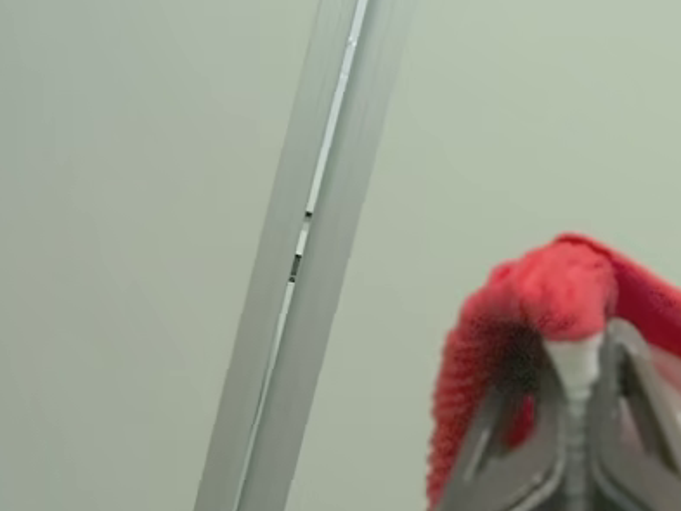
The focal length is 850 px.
<question>please estimate depth for the surface at <236, 420>
In cm, please. No need to be exact.</question>
<answer>Around 72 centimeters.</answer>
<question>What is the Euclidean distance between the surface at <286, 385> and the surface at <236, 420>, in cm? No need to be exact.</question>
<answer>Around 5 centimeters.</answer>
<question>please estimate depth for the surface at <110, 101>
In cm, please. No need to be exact.</question>
<answer>Around 66 centimeters.</answer>
<question>How far away does the surface at <181, 0> sit from the point where this was shot, in cm? No need to be exact.</question>
<answer>Around 67 centimeters.</answer>
<question>Depth reading at the surface at <191, 84>, in cm? No need to be exact.</question>
<answer>Around 68 centimeters.</answer>
<question>What distance separates the surface at <286, 385> from the camera, in cm? No need to be exact.</question>
<answer>Around 73 centimeters.</answer>
